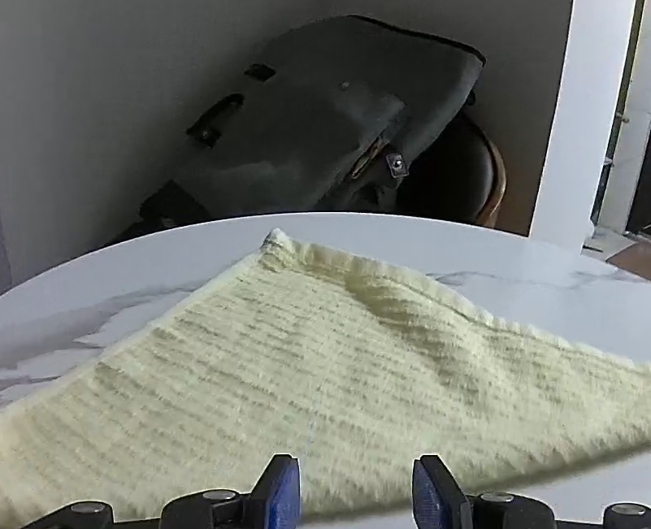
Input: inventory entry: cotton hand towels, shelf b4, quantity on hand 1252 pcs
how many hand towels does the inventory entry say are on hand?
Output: the entry says there are 1252 pcs on hand.
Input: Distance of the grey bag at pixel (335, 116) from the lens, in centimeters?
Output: 78 centimeters
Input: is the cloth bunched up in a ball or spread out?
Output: mostly spread out
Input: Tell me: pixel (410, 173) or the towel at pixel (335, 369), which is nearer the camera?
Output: The towel at pixel (335, 369)
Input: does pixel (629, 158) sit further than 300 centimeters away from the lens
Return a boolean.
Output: False
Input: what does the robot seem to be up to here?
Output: it seems to be getting ready to handle or fold a pale yellow towel.
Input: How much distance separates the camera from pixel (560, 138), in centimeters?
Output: 83 centimeters
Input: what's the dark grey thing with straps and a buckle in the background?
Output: it looks like a grey bag, maybe a backpack.
